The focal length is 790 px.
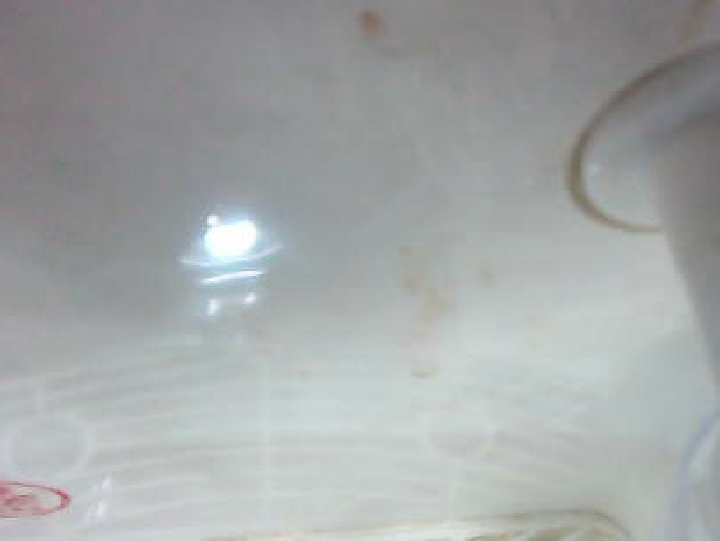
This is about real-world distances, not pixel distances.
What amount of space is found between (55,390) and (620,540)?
178 mm

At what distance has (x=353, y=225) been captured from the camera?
10.3 centimetres

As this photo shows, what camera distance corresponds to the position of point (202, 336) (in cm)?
12.6

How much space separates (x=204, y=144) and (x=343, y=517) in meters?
0.155

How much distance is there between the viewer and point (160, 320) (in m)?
0.120

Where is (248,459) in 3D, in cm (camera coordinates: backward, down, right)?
(-17.5, 4.1, -2.4)

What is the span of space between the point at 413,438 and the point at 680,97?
105mm

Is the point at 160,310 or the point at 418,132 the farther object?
the point at 160,310

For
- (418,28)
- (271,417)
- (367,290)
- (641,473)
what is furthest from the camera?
(641,473)

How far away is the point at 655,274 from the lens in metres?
0.119

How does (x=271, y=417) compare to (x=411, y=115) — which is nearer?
(x=411, y=115)

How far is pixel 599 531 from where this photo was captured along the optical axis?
0.779 ft

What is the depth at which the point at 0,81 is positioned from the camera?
8.0 centimetres

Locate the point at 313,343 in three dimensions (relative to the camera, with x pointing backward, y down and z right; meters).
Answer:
(-0.131, 0.012, -0.008)

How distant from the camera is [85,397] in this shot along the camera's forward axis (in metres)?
0.141

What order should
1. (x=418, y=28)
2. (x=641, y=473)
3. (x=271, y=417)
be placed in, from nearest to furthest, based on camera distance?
1. (x=418, y=28)
2. (x=271, y=417)
3. (x=641, y=473)

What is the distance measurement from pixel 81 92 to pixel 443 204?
42mm

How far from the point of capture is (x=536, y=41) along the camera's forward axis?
0.078 meters

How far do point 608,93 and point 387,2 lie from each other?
0.027m

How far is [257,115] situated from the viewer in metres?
0.085

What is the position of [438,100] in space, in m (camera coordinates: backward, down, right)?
(-0.085, -0.018, 0.008)

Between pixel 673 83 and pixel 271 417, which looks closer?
pixel 673 83
